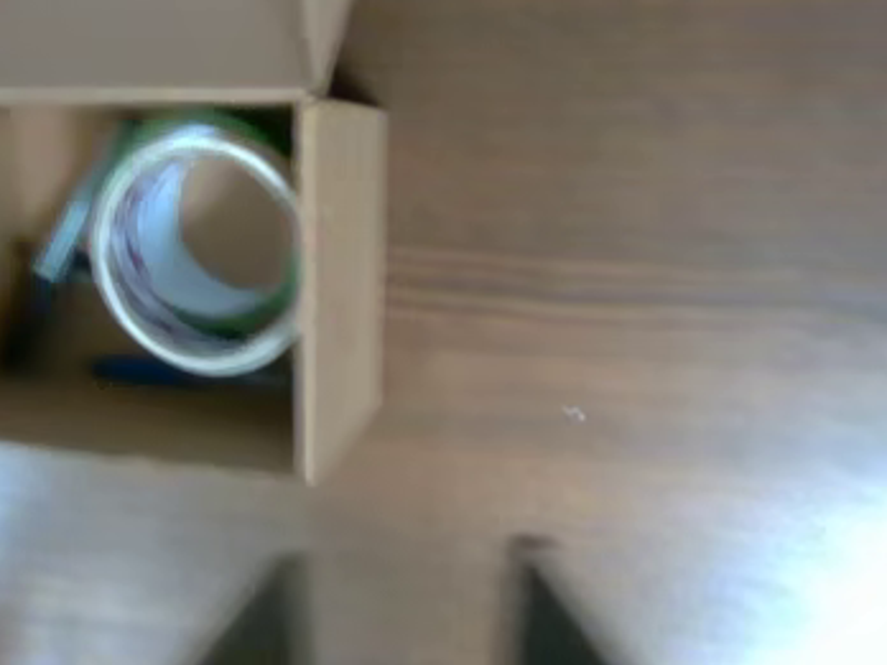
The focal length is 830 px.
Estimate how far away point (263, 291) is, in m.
0.383
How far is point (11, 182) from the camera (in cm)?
40.5
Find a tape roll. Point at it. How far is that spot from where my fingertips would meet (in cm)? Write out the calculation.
Where the fingertips would meet: at (409, 594), depth: about 9.5 cm
Tape roll: at (194, 228), depth: about 38.8 cm
Forward = object depth - fingertip depth = 38.8 - 9.5 = 29.3 cm
Right of the fingertips: about -10.1 cm
Down from the fingertips: about -6.4 cm
Total distance = sqrt(forward^2 + right^2 + down^2) = sqrt(29.3^2 + (-10.1)^2 + (-6.4)^2) = 31.6 cm
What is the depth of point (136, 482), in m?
0.427
